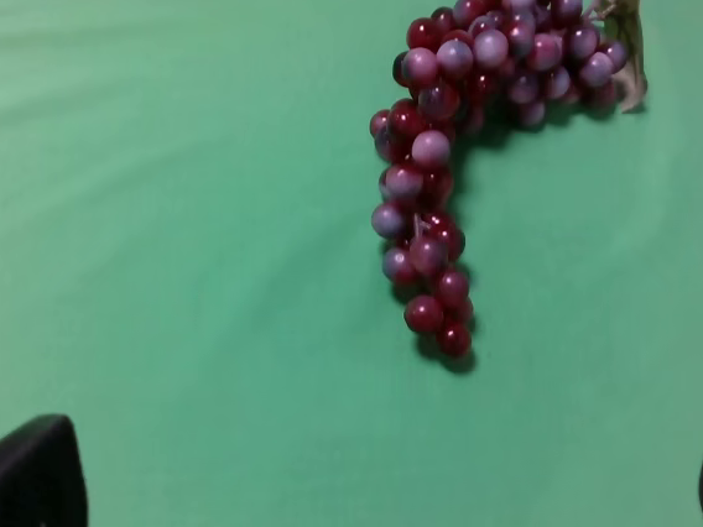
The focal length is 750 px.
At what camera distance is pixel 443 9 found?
0.414m

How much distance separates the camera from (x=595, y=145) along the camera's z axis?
435mm

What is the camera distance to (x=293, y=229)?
394 mm

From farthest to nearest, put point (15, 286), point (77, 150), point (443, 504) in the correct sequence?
point (77, 150) → point (15, 286) → point (443, 504)

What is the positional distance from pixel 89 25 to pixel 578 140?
0.964 ft

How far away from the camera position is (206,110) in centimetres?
42.6

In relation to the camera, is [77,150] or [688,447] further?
[77,150]

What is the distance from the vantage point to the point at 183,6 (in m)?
0.462

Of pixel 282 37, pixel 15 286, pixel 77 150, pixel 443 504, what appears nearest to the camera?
pixel 443 504

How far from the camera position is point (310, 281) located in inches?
14.95

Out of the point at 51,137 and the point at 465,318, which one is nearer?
the point at 465,318

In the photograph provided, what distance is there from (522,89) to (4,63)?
0.291 meters

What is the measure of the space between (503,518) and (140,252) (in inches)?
8.45

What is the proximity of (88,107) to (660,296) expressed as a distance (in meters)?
0.323

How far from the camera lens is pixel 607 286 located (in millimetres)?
391

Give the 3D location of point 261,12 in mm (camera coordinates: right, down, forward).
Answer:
(-55, -153, 465)

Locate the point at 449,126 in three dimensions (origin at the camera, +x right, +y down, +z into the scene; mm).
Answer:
(50, -69, 381)

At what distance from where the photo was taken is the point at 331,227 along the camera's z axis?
396mm

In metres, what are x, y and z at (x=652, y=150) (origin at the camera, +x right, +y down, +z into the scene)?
(0.174, -0.065, 0.437)

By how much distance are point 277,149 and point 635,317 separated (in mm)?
209

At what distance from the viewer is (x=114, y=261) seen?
37.7 cm

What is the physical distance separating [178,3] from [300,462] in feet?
0.950

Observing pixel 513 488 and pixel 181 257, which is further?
pixel 181 257
